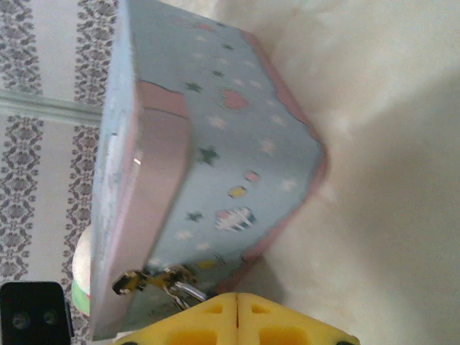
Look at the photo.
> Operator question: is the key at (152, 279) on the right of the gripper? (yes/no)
No.
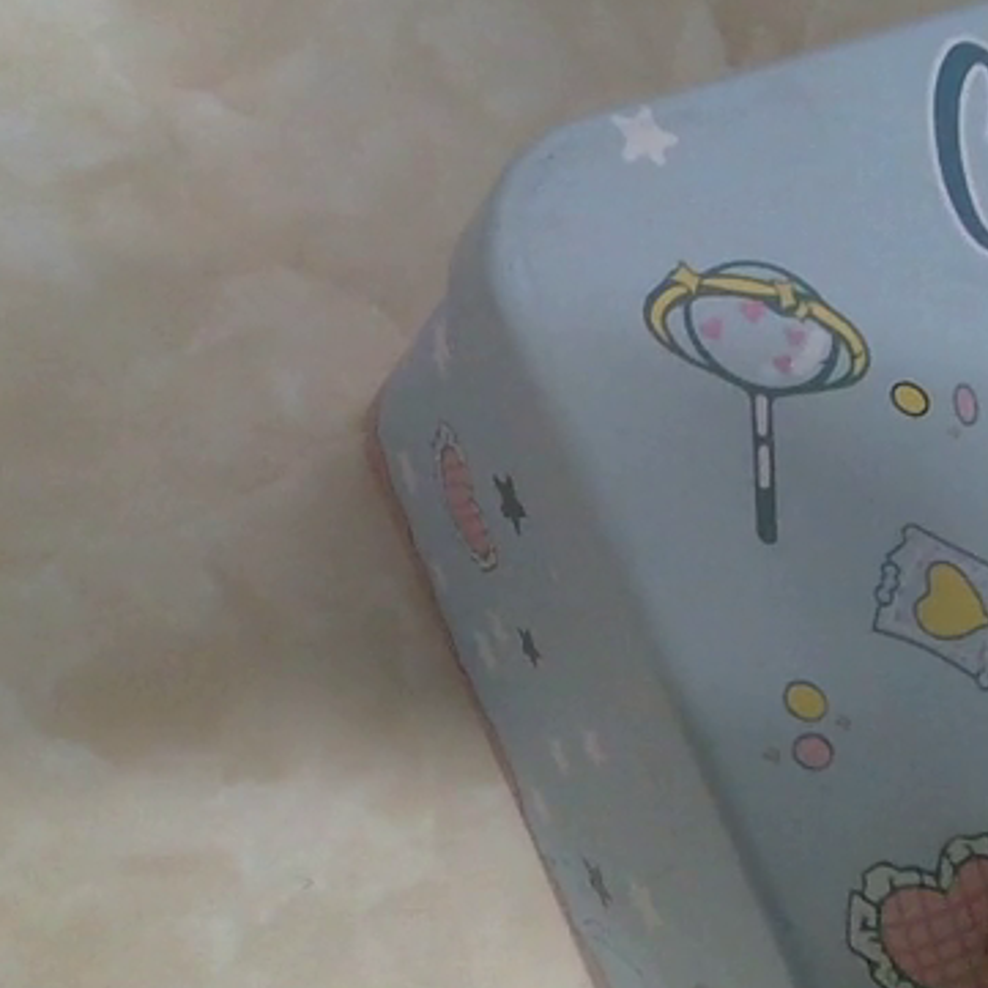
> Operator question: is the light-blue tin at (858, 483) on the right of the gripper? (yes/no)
Yes.
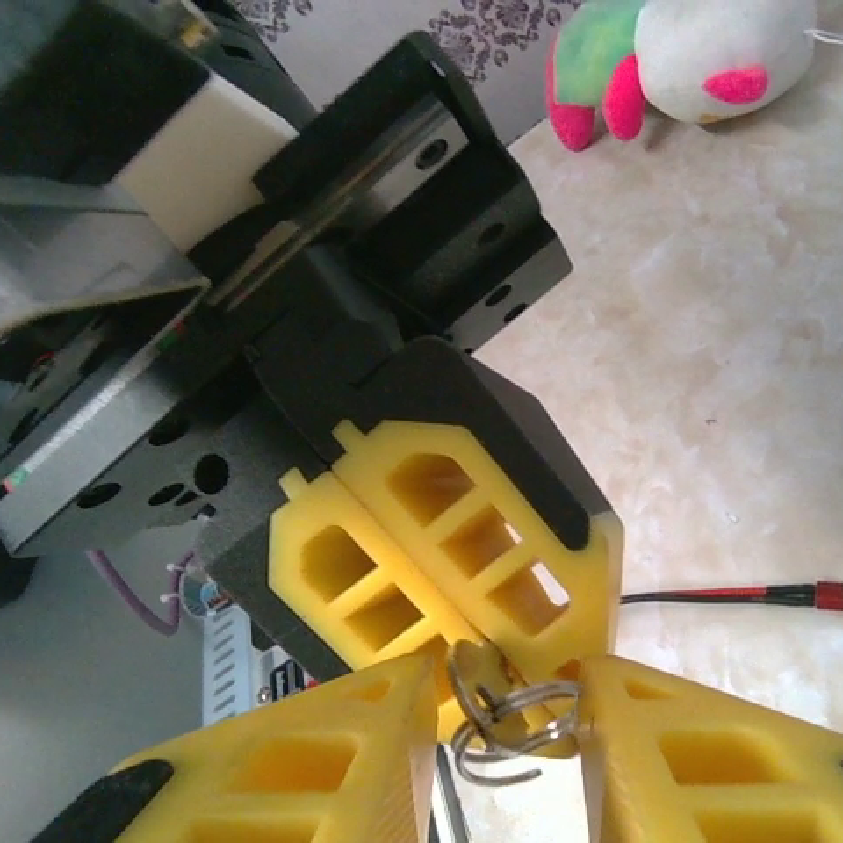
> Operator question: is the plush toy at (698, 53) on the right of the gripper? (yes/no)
Yes.
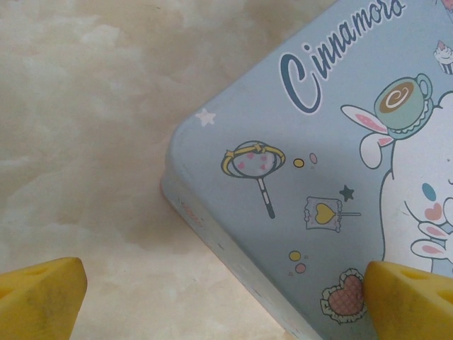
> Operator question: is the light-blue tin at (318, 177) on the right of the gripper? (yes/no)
Yes.
